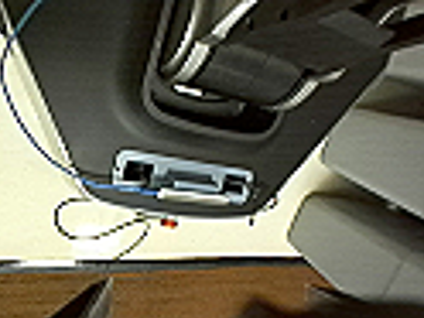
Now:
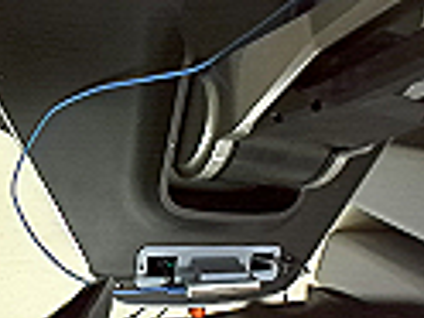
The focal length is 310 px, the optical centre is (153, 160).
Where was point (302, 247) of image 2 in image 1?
[275, 175]
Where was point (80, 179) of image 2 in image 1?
[67, 73]
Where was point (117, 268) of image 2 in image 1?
[97, 166]
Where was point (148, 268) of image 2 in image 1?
[125, 170]
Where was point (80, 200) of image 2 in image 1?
[65, 94]
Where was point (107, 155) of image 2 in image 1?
[95, 53]
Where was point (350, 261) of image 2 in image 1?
[322, 220]
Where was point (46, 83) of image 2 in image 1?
out of view
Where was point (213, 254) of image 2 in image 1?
[189, 168]
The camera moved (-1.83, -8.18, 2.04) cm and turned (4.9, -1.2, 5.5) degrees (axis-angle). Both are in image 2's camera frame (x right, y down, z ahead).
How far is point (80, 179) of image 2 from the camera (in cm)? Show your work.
Match in image 1: (67, 73)
Lens distortion: small
Without the rotation = (67, 73) rotated by (-4.9, 1.2, -5.5) degrees = (69, 109)
Shift in y = 109 - 179 = -70 px
Pixels from centre = 109 - 160 = -51 px
Depth = (focal length × move down - pixels from centre × move ahead) / shift = (310 × (-8.18) - (-51) × 2.04) / (-70) = (-2535.8 - (-104.04)) / (-70) = -2431.76 / (-70) = 34.7 cm
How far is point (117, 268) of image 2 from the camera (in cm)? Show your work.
Match in image 1: (97, 166)
Lens distortion: small
Without the rotation = (97, 166) rotated by (-4.9, 1.2, -5.5) degrees = (105, 198)
Shift in y = 198 - 268 = -70 px
Pixels from centre = 198 - 160 = 38 px
Depth = (focal length × move down - pixels from centre × move ahead) / shift = (310 × (-8.18) - 38 × 2.04) / (-70) = (-2535.8 - 77.52) / (-70) = -2613.32 / (-70) = 37.3 cm
